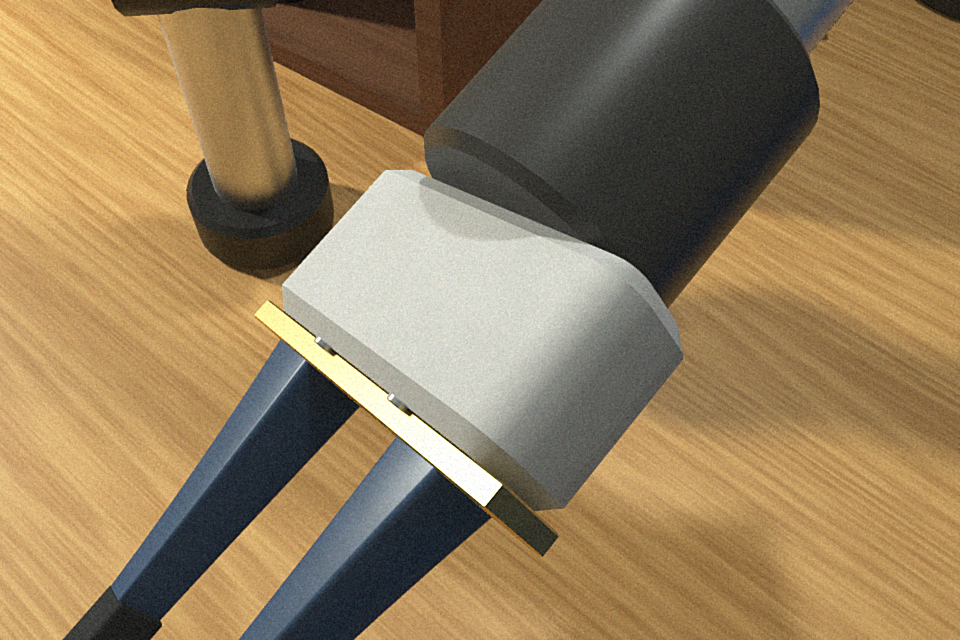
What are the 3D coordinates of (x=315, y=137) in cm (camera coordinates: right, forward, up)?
(-10.4, 60.6, 11.5)

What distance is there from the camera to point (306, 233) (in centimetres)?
53.4

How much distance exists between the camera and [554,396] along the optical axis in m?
0.181

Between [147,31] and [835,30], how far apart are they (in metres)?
0.478

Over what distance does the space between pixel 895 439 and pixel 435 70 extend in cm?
31.9

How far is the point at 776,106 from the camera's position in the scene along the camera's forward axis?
210mm

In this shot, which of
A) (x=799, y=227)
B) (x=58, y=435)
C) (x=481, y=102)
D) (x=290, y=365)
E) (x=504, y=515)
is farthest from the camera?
(x=799, y=227)

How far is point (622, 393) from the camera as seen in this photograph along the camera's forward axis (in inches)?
7.49

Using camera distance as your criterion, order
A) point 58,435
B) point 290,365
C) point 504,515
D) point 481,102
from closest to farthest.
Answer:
point 504,515
point 481,102
point 290,365
point 58,435

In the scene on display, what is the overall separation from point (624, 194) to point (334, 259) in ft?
0.253

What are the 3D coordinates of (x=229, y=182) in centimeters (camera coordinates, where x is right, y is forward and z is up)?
(-13.3, 50.7, 7.3)

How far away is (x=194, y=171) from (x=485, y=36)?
18.8 centimetres

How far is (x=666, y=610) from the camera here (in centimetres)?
43.5

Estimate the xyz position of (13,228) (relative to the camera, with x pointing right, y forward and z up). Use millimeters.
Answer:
(-274, 563, 54)

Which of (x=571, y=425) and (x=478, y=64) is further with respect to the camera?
(x=478, y=64)

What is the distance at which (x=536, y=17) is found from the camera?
21.9cm

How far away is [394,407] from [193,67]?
300 millimetres

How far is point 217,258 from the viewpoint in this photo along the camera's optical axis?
54.5 centimetres

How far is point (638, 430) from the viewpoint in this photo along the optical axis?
48.7cm

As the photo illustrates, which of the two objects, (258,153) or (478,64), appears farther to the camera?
(478,64)

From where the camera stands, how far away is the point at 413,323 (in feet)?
0.674

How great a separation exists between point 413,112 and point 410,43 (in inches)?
2.55
